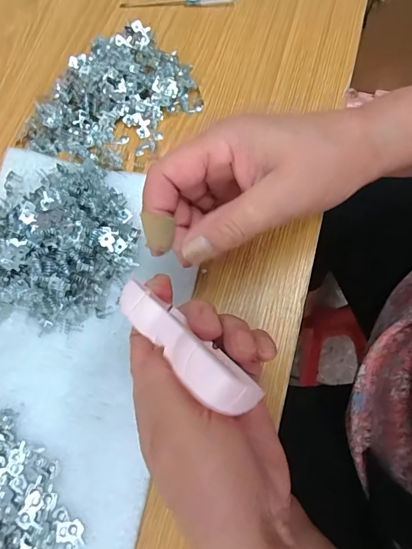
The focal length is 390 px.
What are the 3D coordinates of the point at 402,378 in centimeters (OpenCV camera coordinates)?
(15.3, 7.9, 31.6)

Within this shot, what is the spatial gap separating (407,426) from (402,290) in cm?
13.1

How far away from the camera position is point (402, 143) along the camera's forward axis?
0.209 metres

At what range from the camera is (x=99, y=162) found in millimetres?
324

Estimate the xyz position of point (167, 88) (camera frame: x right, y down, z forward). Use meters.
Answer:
(-0.035, -0.168, 0.333)

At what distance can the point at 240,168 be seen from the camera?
0.203 meters

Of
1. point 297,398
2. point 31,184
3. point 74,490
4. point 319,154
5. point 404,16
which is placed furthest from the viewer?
point 404,16

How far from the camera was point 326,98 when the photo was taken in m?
0.330

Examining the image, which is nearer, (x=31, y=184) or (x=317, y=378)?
(x=31, y=184)

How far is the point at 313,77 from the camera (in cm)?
34.1

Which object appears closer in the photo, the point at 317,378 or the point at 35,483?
the point at 35,483

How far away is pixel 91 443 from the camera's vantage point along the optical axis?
26.8 cm

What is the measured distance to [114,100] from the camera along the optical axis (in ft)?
1.081

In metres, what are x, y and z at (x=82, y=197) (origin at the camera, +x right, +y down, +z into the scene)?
(-0.094, -0.060, 0.291)

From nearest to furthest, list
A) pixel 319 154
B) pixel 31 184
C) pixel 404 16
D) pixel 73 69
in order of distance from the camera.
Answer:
pixel 319 154 → pixel 31 184 → pixel 73 69 → pixel 404 16

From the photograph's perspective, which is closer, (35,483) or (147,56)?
(35,483)

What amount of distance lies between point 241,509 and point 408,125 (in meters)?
0.213

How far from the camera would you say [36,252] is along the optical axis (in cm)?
27.8

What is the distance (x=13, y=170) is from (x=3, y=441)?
0.206 meters

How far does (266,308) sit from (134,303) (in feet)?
0.382

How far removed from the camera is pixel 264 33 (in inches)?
14.29

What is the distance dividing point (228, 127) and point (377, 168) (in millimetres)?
85

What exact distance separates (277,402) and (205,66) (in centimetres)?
29.9
